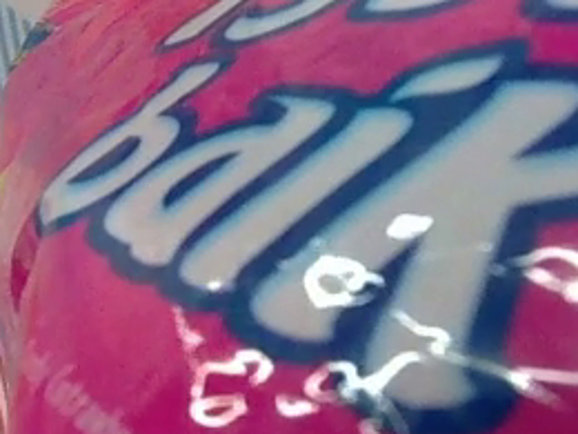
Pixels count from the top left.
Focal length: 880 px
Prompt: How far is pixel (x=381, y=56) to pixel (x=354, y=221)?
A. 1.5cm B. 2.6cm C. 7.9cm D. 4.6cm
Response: A

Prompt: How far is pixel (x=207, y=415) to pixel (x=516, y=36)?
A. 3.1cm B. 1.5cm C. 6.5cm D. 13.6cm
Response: A

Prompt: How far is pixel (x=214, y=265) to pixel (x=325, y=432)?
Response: 1.4cm

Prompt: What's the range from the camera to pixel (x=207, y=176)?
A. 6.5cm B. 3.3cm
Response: A

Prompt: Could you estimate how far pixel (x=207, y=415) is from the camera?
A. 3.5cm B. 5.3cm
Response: B

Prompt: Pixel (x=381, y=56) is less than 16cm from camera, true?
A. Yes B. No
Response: A

